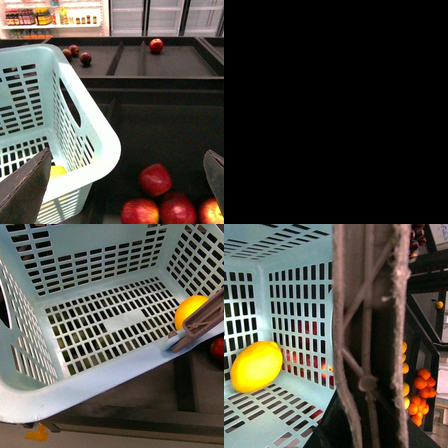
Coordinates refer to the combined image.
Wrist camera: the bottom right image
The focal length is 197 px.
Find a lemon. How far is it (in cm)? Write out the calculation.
Location: (256, 366)
Endpoints: (245, 348), (266, 386)
Size in pixels = sqrt((266 - 245)^2 + (386 - 348)^2) = 43 px
Physical size: about 6.8 cm
Depth = focal length * physical size / size in pixels = 197 * 6.8 / 43 = 31.2 cm
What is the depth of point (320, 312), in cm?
26.6
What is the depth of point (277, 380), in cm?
33.4
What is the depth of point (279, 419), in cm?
25.5
